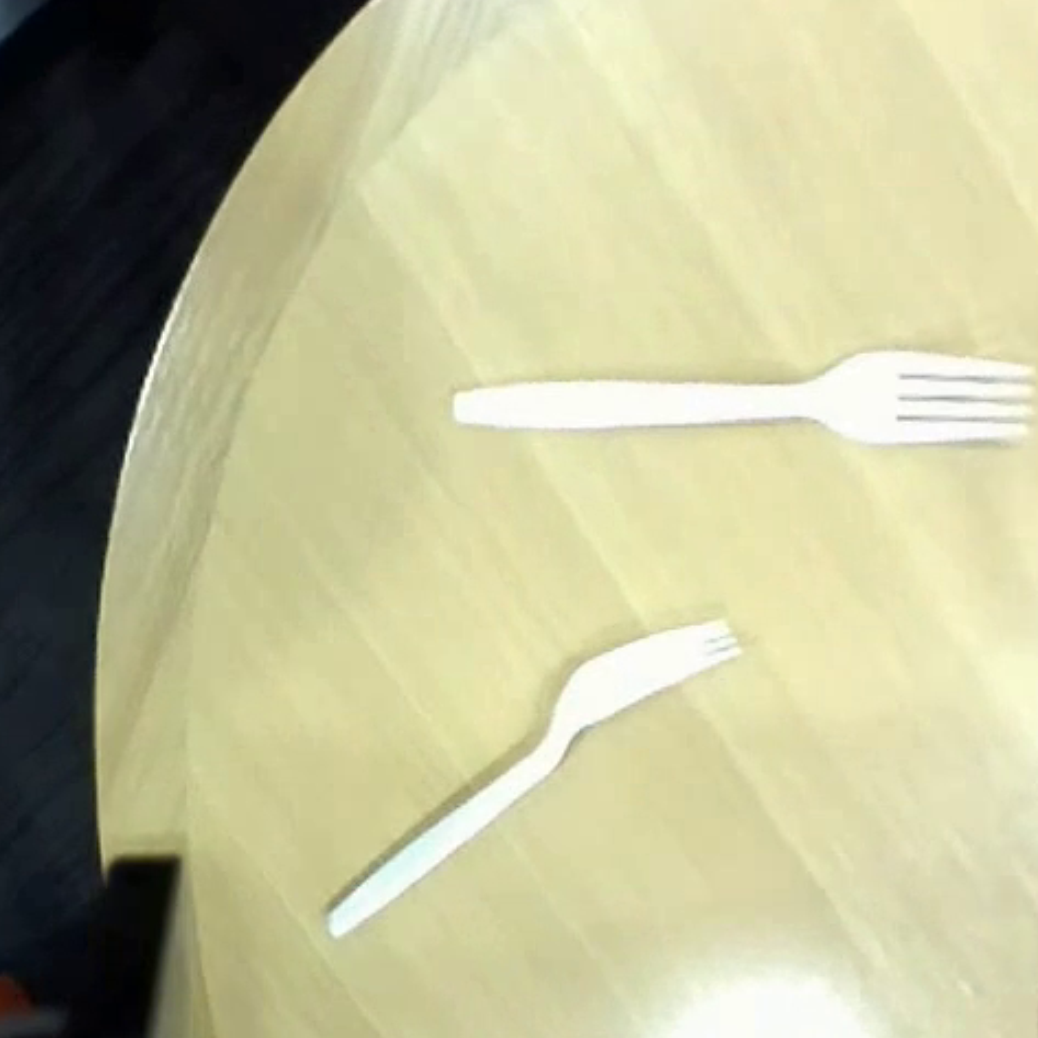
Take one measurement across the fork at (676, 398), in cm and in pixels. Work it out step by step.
Physical span ≈ 16.3 cm
Edges: (455, 398), (1030, 398)
Span in the image = 1030 - 455 = 575 px
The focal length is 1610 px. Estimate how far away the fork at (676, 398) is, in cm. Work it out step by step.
Depth = focal length × physical span / span in the image = 1610 × 16.3 / 575 = 45.6 cm
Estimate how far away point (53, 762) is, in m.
1.096
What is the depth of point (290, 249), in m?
0.469
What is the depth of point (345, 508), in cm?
49.0
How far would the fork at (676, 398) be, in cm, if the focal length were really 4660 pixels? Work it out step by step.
Depth = focal length × physical span / span in the image = 4660 × 16.3 / 575 = 132.1 cm
